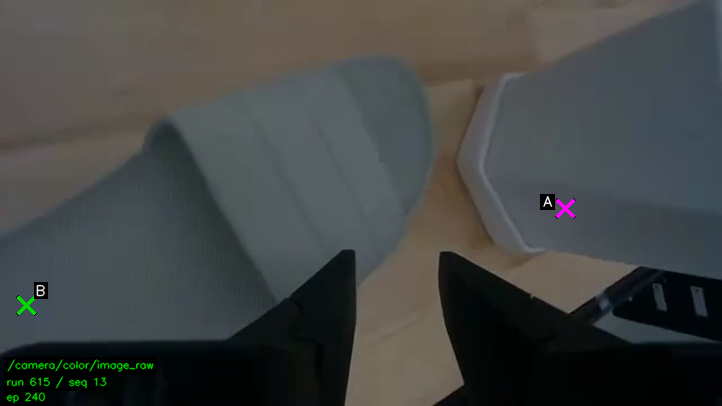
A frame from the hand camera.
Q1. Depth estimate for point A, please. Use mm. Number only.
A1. 188

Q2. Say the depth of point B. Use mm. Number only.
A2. 141

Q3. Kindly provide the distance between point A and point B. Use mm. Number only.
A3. 244

